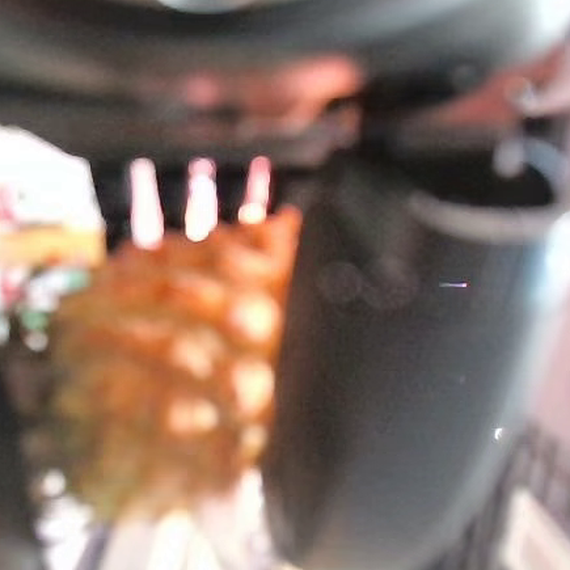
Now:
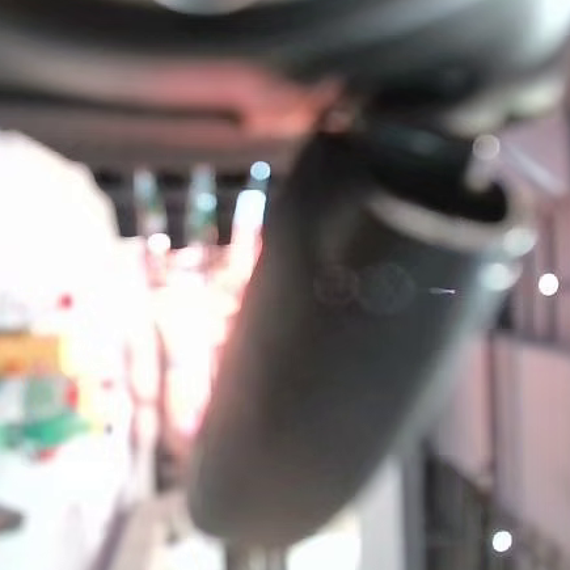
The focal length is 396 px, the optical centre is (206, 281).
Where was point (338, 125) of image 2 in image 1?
on the gripper
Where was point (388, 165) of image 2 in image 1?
on the gripper
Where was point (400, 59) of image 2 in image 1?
on the gripper
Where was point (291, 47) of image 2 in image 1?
on the gripper
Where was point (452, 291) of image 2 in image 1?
on the gripper
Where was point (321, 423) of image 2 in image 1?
on the gripper
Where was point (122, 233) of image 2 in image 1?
moved
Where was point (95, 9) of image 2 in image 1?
on the gripper
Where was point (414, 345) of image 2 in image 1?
on the gripper
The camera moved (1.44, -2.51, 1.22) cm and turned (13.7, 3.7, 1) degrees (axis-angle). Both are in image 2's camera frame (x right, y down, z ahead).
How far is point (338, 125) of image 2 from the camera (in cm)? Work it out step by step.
In image 1: it moves with the camera, so can't triangulate
Depth by eye ≈ 6.6 cm
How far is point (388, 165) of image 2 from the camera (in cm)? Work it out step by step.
In image 1: it moves with the camera, so can't triangulate
Depth by eye ≈ 7.2 cm
